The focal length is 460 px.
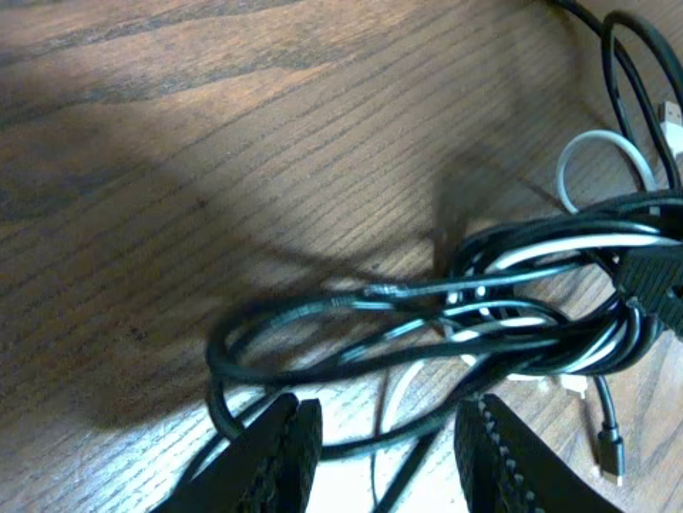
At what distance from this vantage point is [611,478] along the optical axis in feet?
0.647

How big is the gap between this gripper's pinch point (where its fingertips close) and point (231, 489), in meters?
0.038

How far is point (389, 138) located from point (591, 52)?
124 mm

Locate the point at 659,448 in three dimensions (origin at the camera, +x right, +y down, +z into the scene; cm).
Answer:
(16.1, 9.7, 21.6)

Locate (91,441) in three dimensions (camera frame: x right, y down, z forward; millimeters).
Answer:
(-62, 46, 123)

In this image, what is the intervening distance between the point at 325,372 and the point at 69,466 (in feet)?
0.226

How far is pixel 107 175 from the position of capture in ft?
0.415

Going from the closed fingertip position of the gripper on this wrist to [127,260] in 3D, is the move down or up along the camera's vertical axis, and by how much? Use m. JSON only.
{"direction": "up", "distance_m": 0.033}

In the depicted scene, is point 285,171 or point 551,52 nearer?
point 285,171

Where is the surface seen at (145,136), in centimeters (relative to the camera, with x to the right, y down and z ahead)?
(-5.2, -3.2, 13.1)

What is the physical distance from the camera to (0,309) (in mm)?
117

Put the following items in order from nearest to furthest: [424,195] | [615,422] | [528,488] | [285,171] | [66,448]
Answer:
[528,488] → [66,448] → [285,171] → [424,195] → [615,422]

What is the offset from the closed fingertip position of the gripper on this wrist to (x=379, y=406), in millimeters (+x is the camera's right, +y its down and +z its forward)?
(4, 17, 60)

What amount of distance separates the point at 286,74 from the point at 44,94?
0.064 metres

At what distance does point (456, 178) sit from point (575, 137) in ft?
0.238

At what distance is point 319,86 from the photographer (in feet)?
0.496

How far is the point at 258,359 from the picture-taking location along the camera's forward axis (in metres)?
0.140

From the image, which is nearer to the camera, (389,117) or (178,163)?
(178,163)

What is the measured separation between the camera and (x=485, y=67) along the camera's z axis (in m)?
0.179

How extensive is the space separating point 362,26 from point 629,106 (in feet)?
0.488

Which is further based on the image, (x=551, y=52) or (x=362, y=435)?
(x=551, y=52)

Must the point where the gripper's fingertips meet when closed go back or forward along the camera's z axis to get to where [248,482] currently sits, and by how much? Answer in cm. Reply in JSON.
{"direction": "back", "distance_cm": 2.5}

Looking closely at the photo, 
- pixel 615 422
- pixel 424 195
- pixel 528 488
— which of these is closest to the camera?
pixel 528 488

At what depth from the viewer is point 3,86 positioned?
119 mm

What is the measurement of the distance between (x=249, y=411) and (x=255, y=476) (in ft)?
0.221

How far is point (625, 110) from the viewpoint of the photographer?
0.685ft

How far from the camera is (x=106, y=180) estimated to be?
126 millimetres
